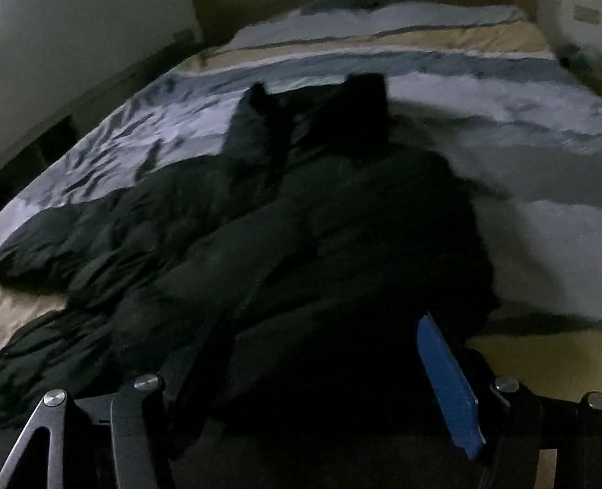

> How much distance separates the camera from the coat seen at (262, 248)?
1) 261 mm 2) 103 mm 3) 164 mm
1
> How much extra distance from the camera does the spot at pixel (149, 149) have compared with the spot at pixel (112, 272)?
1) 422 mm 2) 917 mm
1
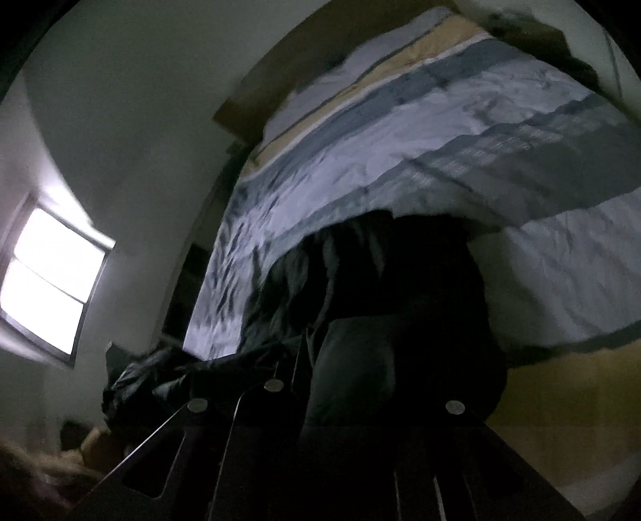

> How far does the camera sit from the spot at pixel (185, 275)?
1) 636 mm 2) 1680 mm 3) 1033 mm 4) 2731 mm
2
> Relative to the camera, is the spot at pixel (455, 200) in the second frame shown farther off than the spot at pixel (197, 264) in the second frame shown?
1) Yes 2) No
2
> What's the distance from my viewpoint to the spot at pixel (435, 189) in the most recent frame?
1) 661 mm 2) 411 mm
2
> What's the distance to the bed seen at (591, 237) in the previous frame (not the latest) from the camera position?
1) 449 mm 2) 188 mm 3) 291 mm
3
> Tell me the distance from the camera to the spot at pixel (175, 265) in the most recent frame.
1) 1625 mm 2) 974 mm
1
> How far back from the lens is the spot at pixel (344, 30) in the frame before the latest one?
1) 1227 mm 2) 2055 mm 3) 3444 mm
1
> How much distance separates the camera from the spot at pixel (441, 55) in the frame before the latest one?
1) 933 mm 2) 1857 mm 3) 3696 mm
1
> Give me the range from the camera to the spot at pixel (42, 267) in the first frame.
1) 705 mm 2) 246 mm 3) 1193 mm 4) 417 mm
4
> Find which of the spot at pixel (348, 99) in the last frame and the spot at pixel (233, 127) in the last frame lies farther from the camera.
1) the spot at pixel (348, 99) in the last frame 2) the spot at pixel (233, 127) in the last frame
2
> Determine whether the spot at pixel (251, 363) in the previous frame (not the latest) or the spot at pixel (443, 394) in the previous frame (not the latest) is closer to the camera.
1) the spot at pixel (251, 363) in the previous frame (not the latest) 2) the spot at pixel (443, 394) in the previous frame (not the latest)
2
